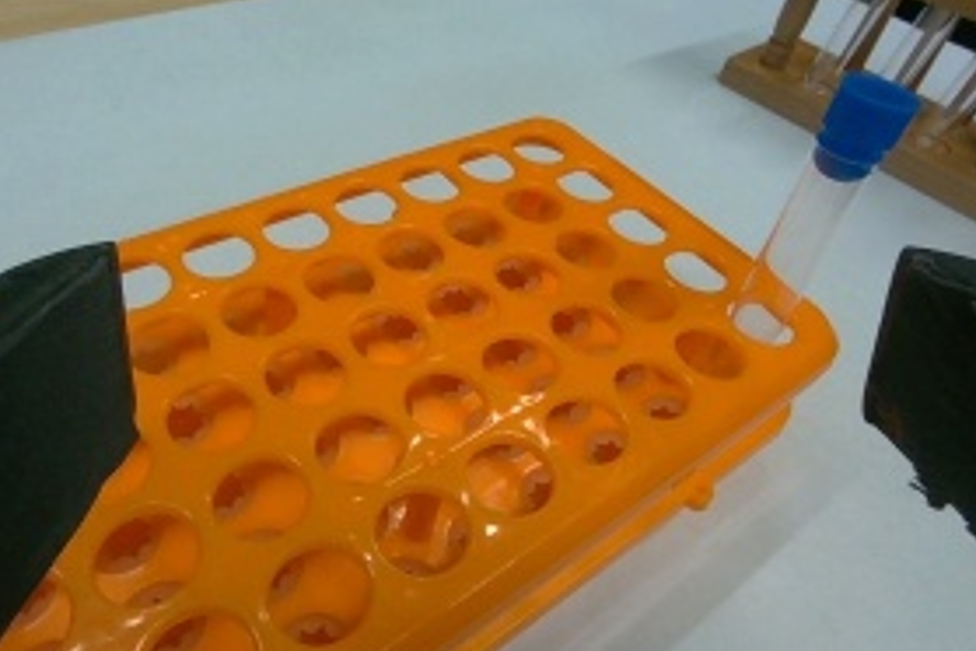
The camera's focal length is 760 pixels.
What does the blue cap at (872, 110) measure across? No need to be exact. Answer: 15mm.
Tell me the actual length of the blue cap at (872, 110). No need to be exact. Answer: 22mm.
